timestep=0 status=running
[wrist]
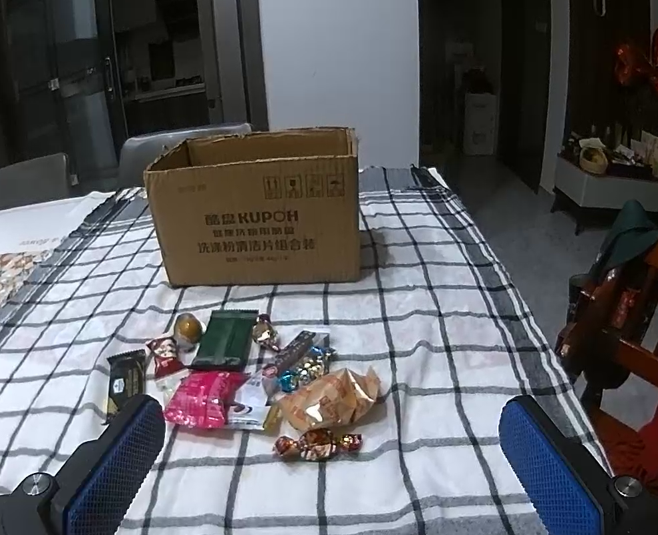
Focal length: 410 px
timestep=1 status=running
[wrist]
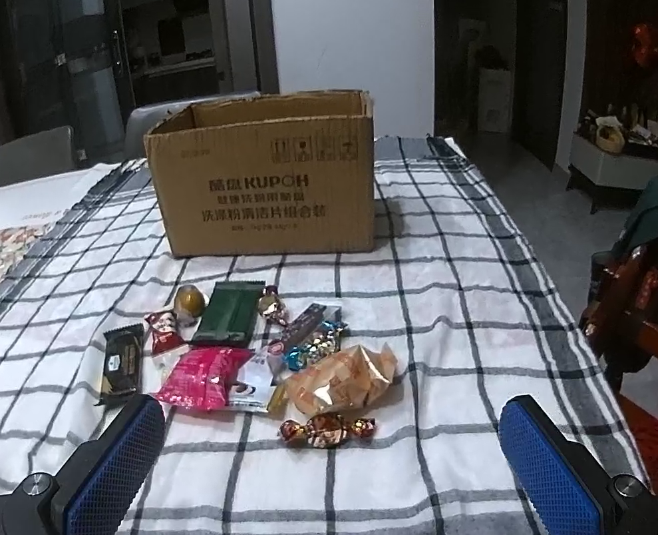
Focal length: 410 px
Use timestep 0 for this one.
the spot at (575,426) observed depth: 0.27 metres
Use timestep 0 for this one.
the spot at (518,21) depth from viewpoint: 2.57 metres
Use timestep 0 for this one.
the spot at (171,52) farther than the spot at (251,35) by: 2.02 metres
